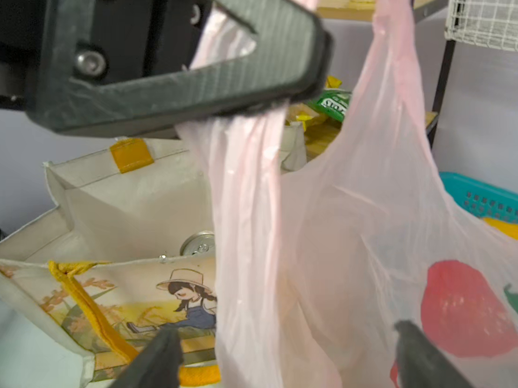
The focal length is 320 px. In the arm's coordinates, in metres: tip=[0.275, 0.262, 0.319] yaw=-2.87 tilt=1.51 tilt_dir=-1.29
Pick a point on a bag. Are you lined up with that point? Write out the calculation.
Bag: pixel (122, 224)
Going straight down, the gripper lands at: (280, 342)
Error right in the picture ≈ -0.204 m
Error up in the picture ≈ 0.246 m
Picture right, in the arm's axes = (cos(yaw), sin(yaw)) = (cos(-2.87), sin(-2.87)) = (-0.963, -0.268)
Picture up, in the arm's axes = (-sin(yaw), cos(yaw)) = (0.268, -0.963)
Move = error right × picture right + error up × picture up = -0.204 × (-0.963, -0.268) + 0.246 × (0.268, -0.963) = (0.262, -0.182) m
Target = tip + move = (0.275, 0.262) + (0.262, -0.182) = (0.537, 0.080) m
Distance to move = √(0.262² + (-0.182)²) = 0.319 m
Lined up (within 0.02 m)? 0.319 ≥ 0.02, so no
